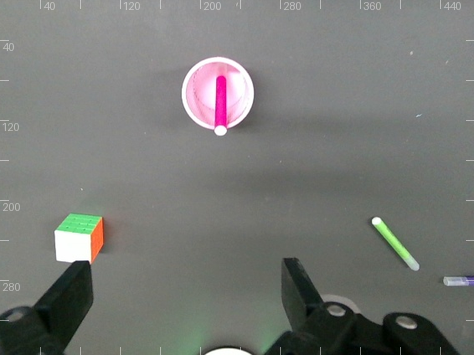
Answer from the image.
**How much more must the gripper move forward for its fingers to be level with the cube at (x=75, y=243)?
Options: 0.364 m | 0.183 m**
0.364 m

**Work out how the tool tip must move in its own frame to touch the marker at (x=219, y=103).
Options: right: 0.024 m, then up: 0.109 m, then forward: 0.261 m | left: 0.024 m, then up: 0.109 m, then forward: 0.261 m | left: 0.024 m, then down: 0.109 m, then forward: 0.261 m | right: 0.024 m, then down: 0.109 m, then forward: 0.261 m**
right: 0.024 m, then up: 0.109 m, then forward: 0.261 m

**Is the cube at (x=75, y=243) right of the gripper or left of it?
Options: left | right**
left

